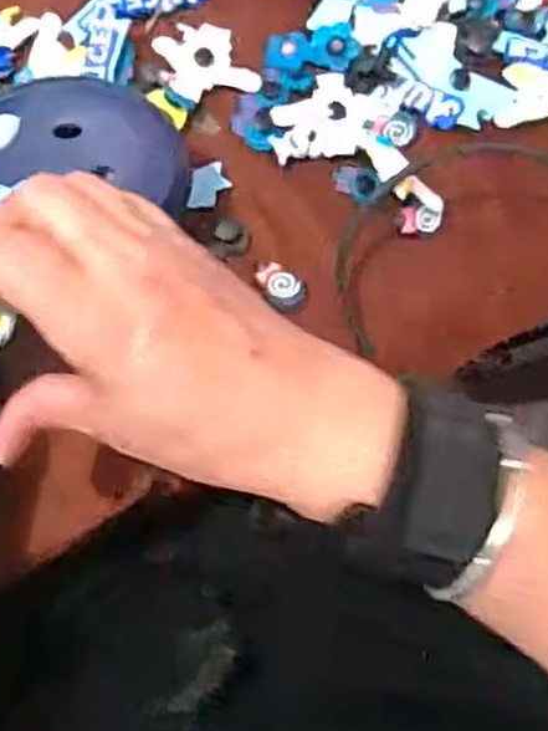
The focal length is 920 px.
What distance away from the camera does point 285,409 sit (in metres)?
0.313

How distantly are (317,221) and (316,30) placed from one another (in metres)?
0.103

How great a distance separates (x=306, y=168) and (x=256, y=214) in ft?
0.112

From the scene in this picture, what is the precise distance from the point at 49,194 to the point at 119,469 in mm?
153

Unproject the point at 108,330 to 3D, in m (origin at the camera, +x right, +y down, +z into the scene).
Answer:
(-0.054, -0.011, 0.298)

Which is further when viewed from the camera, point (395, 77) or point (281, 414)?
point (395, 77)

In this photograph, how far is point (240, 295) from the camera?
326 mm

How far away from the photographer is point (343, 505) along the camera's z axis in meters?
0.313

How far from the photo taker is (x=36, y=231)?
0.304m

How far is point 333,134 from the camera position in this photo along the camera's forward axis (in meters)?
0.451

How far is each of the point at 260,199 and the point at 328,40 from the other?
0.093m

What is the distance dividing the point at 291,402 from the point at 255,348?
0.021 metres

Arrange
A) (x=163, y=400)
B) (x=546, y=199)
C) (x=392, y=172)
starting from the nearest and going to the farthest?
1. (x=163, y=400)
2. (x=392, y=172)
3. (x=546, y=199)

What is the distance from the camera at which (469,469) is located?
0.315 m

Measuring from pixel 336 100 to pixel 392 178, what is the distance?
6.3 cm

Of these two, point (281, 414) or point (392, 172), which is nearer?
point (281, 414)

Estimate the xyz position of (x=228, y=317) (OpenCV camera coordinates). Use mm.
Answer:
(-16, -16, 315)

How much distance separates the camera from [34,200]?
0.311m

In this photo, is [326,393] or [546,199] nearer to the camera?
[326,393]

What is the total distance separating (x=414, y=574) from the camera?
32.2 centimetres

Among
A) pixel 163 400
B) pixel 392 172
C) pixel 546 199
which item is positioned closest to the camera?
pixel 163 400

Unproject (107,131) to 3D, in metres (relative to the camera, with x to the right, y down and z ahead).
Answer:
(-0.073, -0.103, 0.392)
